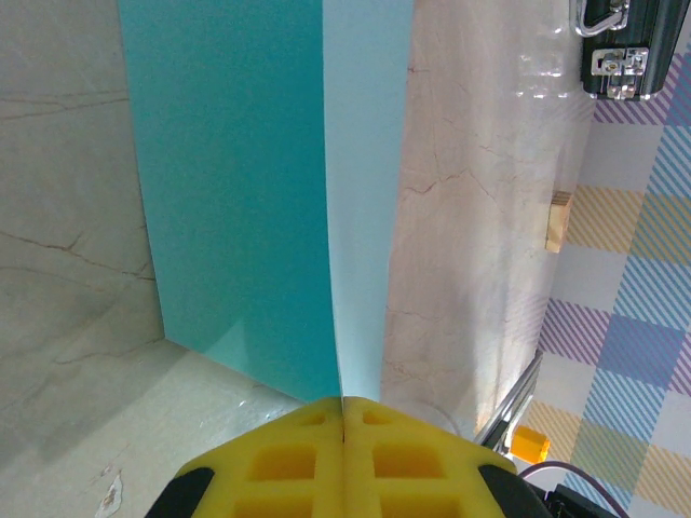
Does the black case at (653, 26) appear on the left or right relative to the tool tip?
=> right
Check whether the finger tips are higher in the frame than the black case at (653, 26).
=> no
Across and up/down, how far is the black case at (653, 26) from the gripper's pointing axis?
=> right 24.9 cm, up 9.3 cm
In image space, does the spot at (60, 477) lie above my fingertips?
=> no
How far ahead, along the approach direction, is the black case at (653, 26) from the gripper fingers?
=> about 31.2 cm
